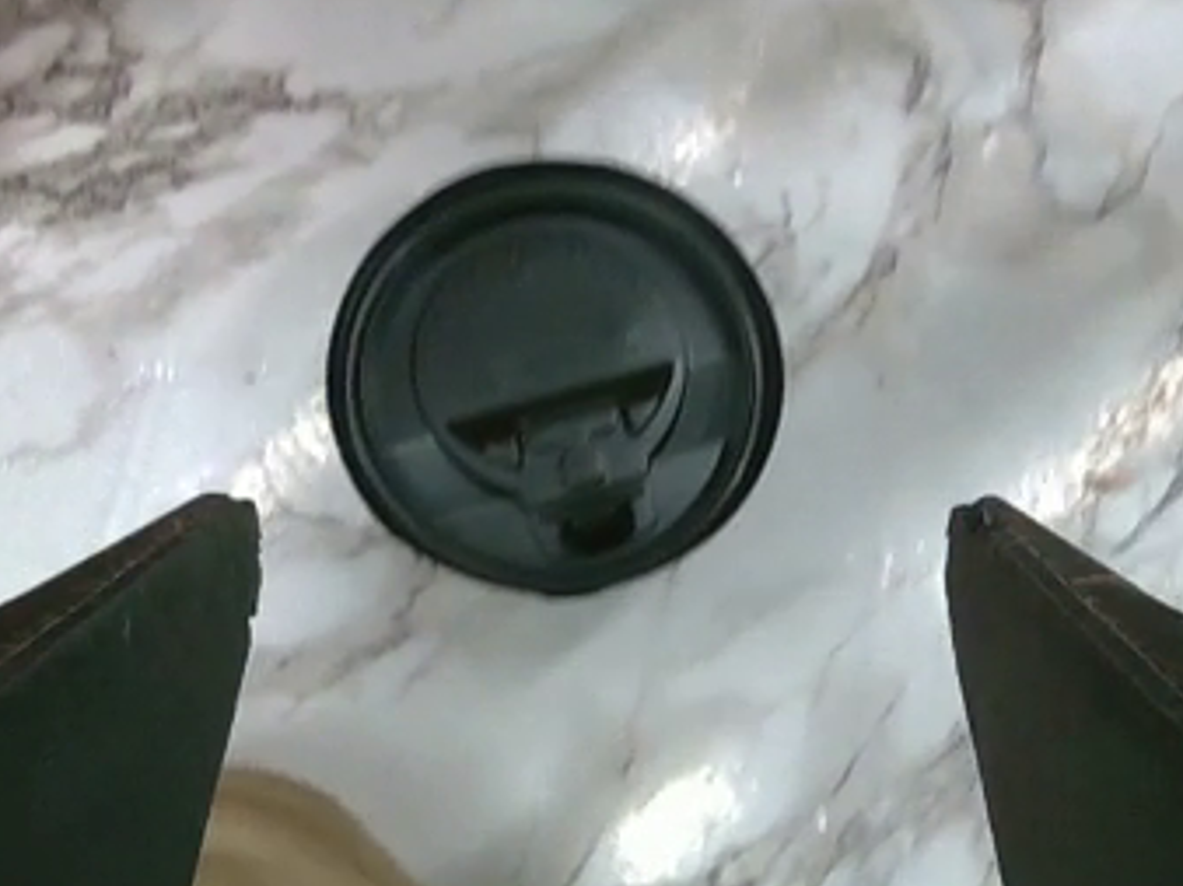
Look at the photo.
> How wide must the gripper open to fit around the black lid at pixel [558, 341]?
Approximately 3.7 inches.
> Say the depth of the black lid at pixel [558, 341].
11.6 inches from the camera.
